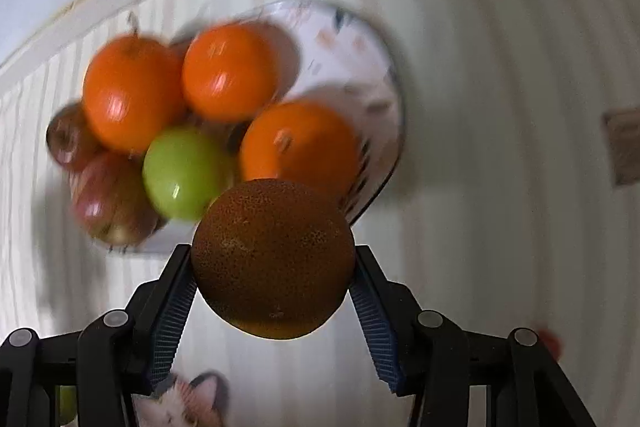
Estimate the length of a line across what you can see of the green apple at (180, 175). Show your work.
Actual size ≈ 5.3 cm
Endpoints: (153, 205), (213, 140)
Apparent size = sqrt((213 - 153)^2 + (205 - 140)^2) = 88 px
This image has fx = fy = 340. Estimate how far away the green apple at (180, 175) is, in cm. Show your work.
Distance = focal length * actual size / apparent size = 340 * 5.3 / 88 = 20.5 cm
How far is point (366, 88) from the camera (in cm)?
19.2
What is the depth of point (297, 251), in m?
0.092
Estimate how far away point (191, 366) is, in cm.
22.8
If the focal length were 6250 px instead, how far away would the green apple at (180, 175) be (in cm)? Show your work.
Distance = focal length * actual size / apparent size = 6250 * 5.3 / 88 = 376.4 cm
